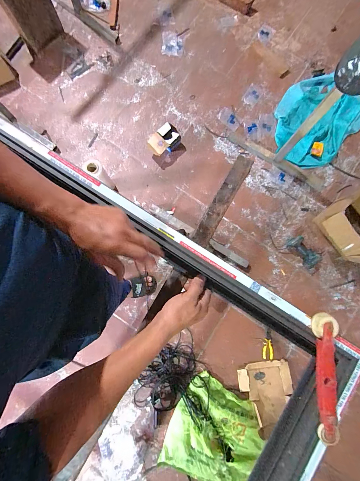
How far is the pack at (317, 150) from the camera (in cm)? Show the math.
Edges: (316, 141), (316, 157)
True size across the line of sight ≈ 9.5 cm
Apparent size = 157 - 141 = 16 px
Focal length ≈ 230 px
Depth = focal length × true size / apparent size = 230 × 9.5 / 16 = 136.6 cm
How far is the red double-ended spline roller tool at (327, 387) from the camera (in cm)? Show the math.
Edges: (324, 312), (325, 445)
True size across the line of sight ≈ 22.2 cm
Apparent size = √((325 - 324)² + (445 - 312)²) = 133 px
Depth = focal length × true size / apparent size = 230 × 22.2 / 133 = 38.4 cm
